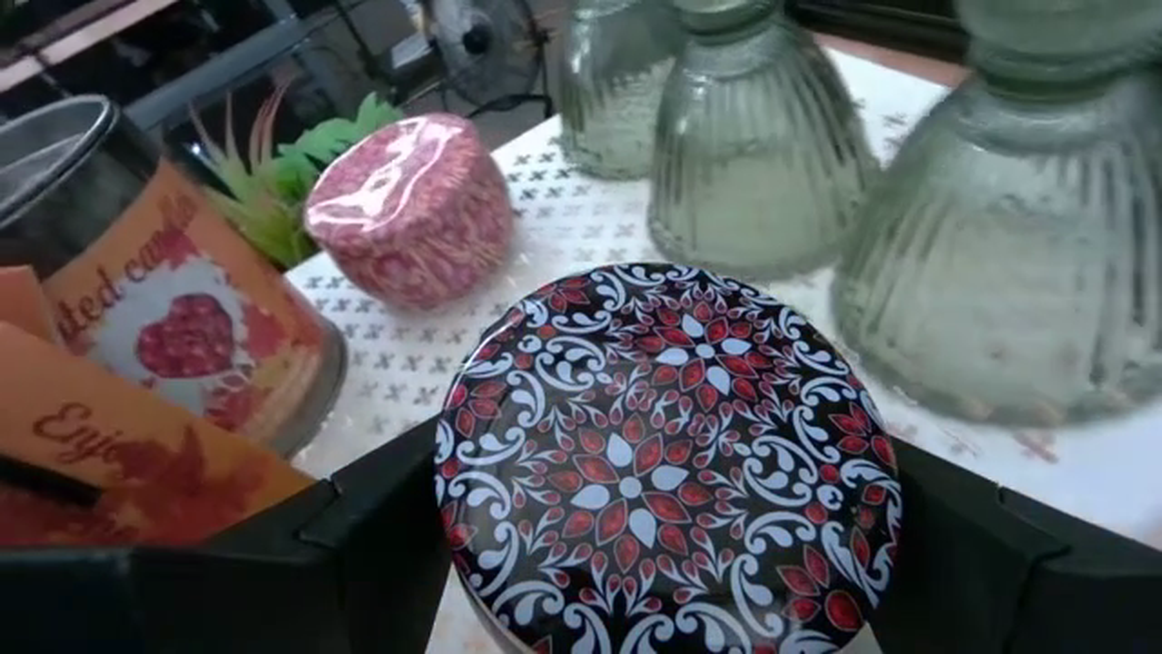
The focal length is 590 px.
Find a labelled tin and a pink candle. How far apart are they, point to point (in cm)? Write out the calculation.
Labelled tin: pixel (162, 311), depth: about 13.9 cm
Pink candle: pixel (407, 206), depth: about 17.0 cm
Offset in the image plane: about 5.9 cm
Depth offset = 17.0 - 13.9 = 3.1 cm
Total distance = sqrt(offset in the image plane^2 + depth offset^2) = sqrt(5.9^2 + 3.1^2) = 6.7 cm
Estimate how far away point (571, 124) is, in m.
0.215
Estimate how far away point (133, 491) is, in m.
0.080
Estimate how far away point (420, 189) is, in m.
0.173
